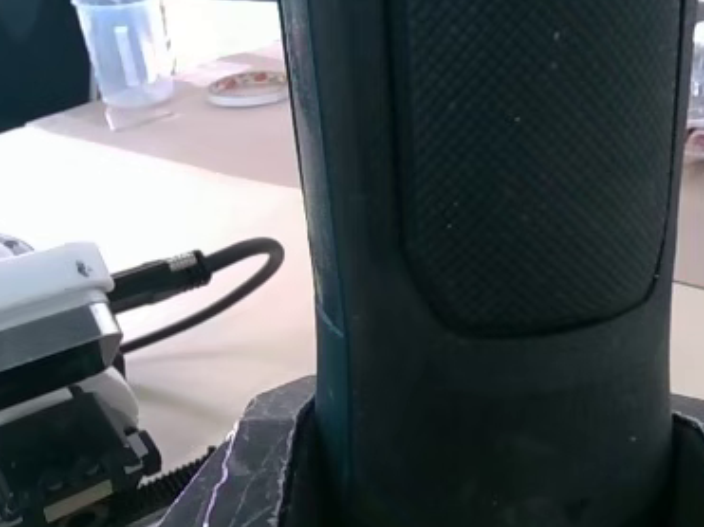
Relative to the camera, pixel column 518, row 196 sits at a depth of 6.1 centimeters.
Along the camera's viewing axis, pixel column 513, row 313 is 6.3 centimeters out.
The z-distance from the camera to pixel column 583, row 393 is 6.6 centimeters.
